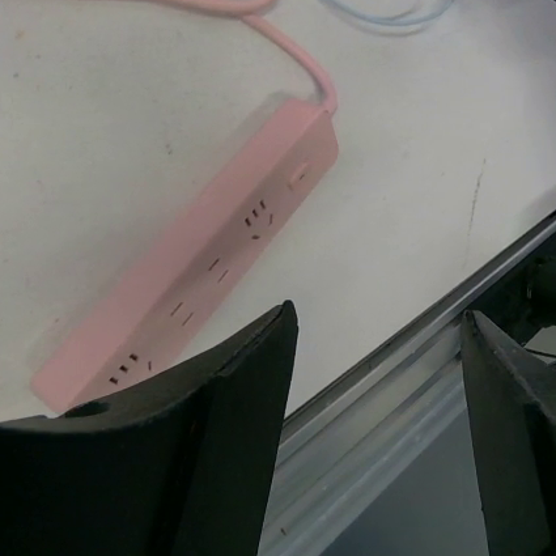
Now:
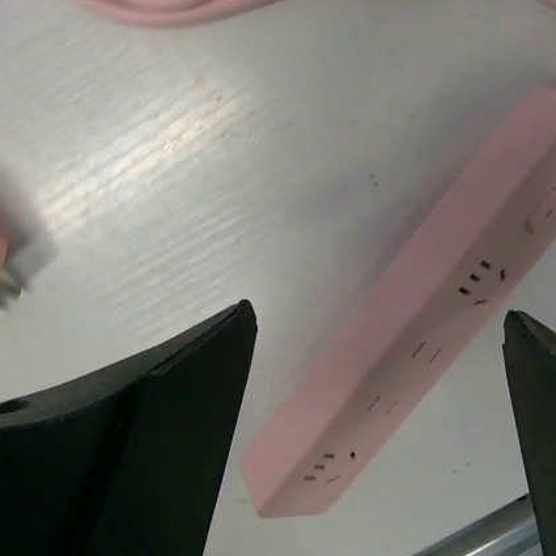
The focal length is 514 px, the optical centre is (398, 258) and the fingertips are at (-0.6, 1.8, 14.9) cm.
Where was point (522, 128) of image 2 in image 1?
[284, 122]
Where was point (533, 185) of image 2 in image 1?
[295, 153]
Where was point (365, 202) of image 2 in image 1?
[161, 164]
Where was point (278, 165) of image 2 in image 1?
[87, 122]
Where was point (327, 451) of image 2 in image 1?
[132, 354]
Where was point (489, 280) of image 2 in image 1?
[263, 220]
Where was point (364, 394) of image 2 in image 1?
[170, 298]
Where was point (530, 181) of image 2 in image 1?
[294, 150]
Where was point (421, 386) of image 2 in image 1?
[210, 304]
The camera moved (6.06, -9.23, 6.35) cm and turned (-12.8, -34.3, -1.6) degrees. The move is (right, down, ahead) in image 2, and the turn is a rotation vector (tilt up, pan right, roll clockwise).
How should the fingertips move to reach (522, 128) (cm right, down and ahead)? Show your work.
In image 1: (284, 122)
Lens distortion: small
Corrected for the turn = (284, 122) rotated by (12.8, 34.3, 1.6) degrees = (616, -25)
Parallax in y = -25 − 128 = -153 px
Pixels from centre = -25 − 258 = -283 px
Depth = (focal length × move down − pixels from centre × move ahead) / parallax = (514 × (-9.23) − (-283) × 6.35) / (-153) = (-4744.22 − (-1797.05)) / (-153) = -2947.17 / (-153) = 19.3 cm
Right of the camera = (x − centre x) × depth / focal length = (522 − 398) × 19.3 / 514 = 4.7 cm
Down from the camera = (y − centre y) × depth / focal length = (128 − 258) × 19.3 / 514 = -4.9 cm
Offset = (right, down, depth) − fingertips = (4.7, -4.9, 19.3) − (-0.6, 1.8, 14.9) = (5.3, -6.7, 4.4) cm
Is that point where the fingertips would close? no
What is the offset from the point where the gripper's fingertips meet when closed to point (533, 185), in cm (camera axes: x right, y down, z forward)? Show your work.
In image 1: (295, 153)
Lens distortion: small
Corrected for the turn = (295, 153) rotated by (12.8, 34.3, 1.6) degrees = (627, 11)
Parallax in y = 11 − 185 = -174 px
Pixels from centre = 11 − 258 = -247 px
Depth = (focal length × move down − pixels from centre × move ahead) / parallax = (514 × (-9.23) − (-247) × 6.35) / (-174) = (-4744.22 − (-1568.45)) / (-174) = -3175.77 / (-174) = 18.3 cm
Right of the camera = (x − centre x) × depth / focal length = (533 − 398) × 18.3 / 514 = 4.8 cm
Down from the camera = (y − centre y) × depth / focal length = (185 − 258) × 18.3 / 514 = -2.6 cm
Offset = (right, down, depth) − fingertips = (4.8, -2.6, 18.3) − (-0.6, 1.8, 14.9) = (5.4, -4.4, 3.4) cm
Is that point where the fingertips would close? no
